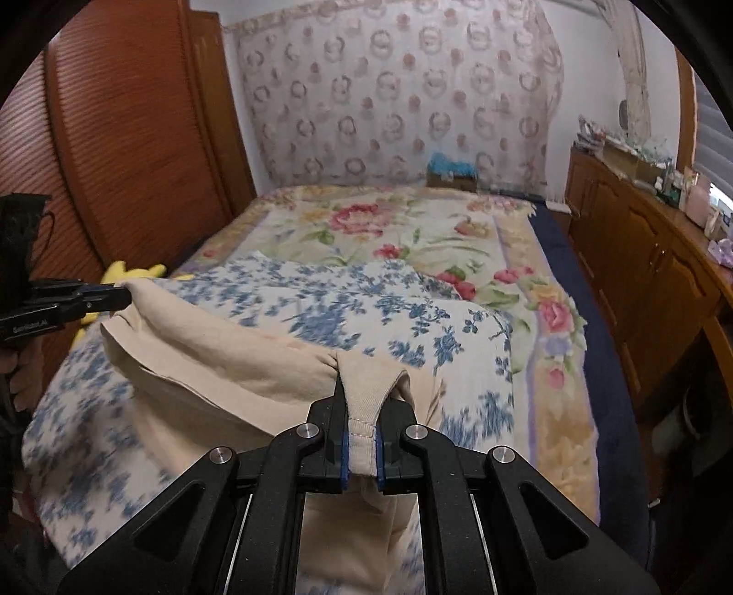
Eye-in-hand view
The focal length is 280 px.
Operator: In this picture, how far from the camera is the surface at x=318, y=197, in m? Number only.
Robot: 1.346
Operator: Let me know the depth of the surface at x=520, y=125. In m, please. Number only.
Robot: 1.356
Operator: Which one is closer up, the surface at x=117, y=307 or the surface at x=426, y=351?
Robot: surface at x=117, y=307
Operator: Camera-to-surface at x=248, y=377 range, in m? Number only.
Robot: 0.139
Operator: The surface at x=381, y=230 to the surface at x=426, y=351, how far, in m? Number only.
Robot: 0.830
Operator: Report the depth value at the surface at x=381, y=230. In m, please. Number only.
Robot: 1.031
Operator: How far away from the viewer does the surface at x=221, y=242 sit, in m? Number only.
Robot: 1.025
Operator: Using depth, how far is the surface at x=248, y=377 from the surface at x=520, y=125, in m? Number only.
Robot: 2.057
